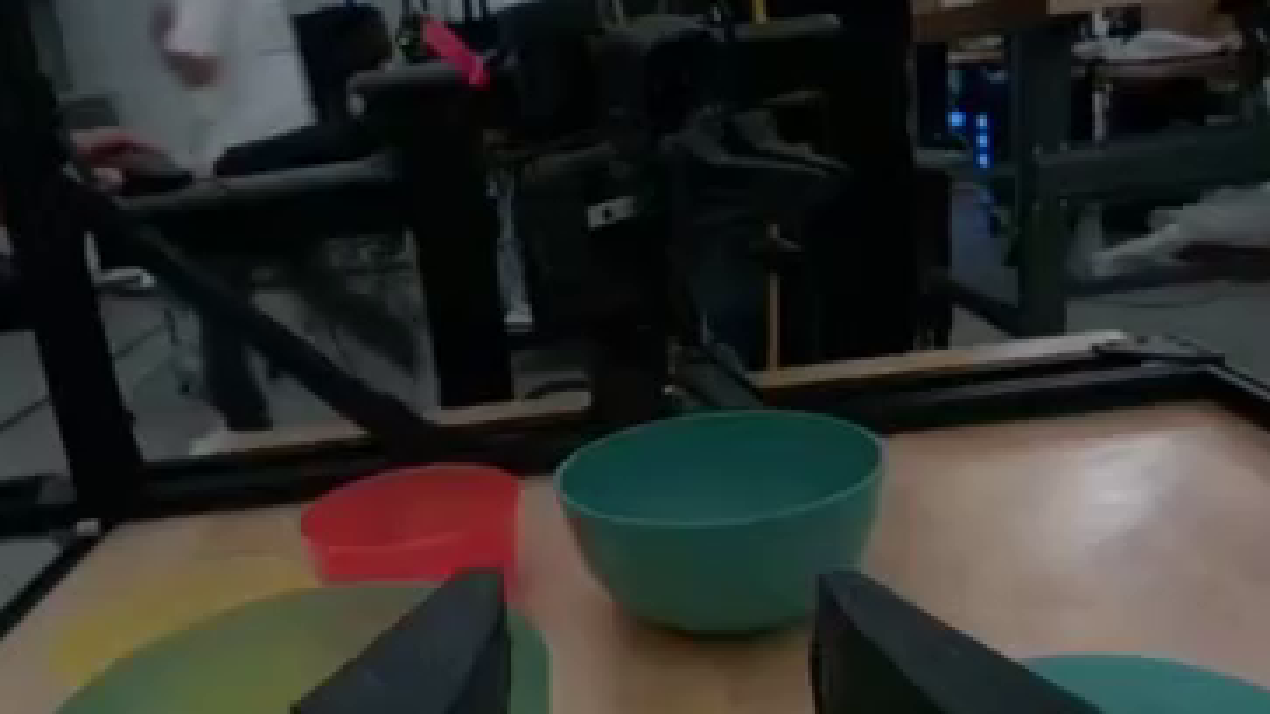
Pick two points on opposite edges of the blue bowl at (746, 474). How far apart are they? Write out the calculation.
Physical size ≈ 13.0 cm
Opposite edges: (572, 521), (872, 521)
Apparent size = 872 - 572 = 300 px
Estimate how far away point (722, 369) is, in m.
0.753
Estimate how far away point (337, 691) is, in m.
0.078
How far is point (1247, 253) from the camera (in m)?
2.527
